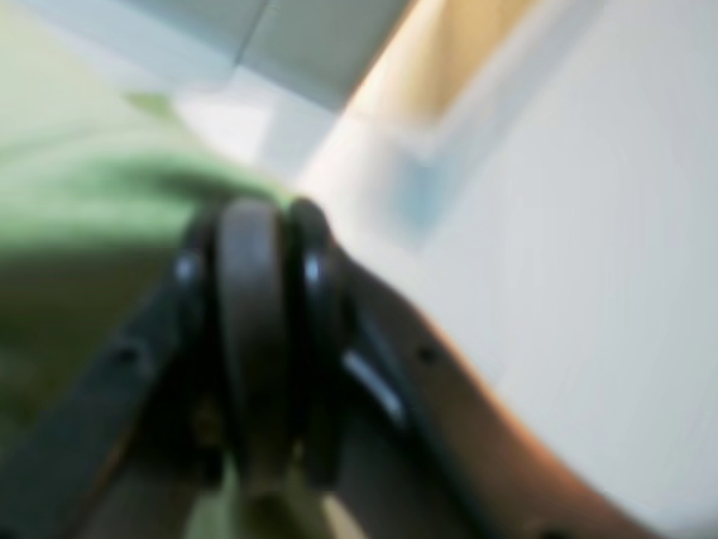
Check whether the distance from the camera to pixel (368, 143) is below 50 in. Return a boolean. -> True
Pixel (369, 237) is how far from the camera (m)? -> 0.550 m
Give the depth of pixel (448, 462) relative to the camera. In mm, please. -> 67 mm
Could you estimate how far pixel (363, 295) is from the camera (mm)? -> 94 mm
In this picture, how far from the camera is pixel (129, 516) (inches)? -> 2.7 in
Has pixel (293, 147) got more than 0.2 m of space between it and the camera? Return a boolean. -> True
